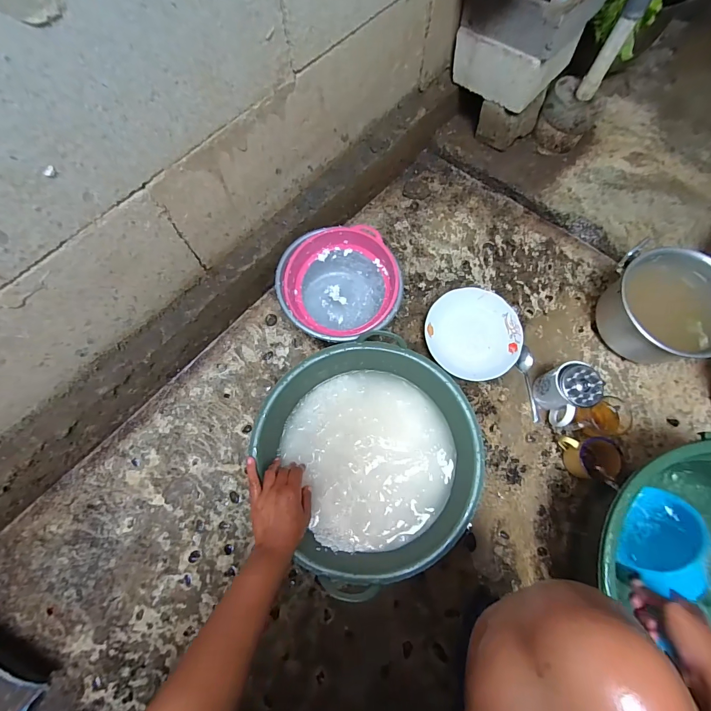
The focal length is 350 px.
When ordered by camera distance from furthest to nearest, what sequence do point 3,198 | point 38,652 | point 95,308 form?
point 38,652 > point 95,308 > point 3,198

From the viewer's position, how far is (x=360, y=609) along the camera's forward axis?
60.2 cm

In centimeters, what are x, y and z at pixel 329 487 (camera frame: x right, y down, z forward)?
(-4.3, 22.3, 58.3)

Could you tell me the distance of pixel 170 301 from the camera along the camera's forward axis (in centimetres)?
60.8

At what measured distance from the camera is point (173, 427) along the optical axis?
680 mm

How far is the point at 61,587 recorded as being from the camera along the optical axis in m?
0.595

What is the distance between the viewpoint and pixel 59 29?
1.014 feet

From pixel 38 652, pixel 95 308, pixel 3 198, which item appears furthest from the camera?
pixel 38 652

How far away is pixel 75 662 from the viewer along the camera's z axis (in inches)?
22.24

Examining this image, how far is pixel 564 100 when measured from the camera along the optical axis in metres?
0.746

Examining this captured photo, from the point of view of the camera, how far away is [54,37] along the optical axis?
310 mm

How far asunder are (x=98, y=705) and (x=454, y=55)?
1343mm

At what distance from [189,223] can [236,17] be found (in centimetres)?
25.5

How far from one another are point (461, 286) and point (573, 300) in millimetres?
245

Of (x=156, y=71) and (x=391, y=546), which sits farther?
(x=391, y=546)

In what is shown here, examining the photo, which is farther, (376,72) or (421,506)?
(376,72)

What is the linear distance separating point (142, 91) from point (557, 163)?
2.807ft

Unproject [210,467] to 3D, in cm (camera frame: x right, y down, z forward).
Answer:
(-27.3, 21.4, 66.4)

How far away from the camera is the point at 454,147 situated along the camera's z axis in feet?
2.761

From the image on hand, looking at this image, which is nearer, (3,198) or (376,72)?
(3,198)

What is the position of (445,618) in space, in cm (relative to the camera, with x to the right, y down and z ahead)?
(15.5, 45.3, 58.9)

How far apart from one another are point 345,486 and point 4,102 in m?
0.593

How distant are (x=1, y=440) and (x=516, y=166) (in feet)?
3.673
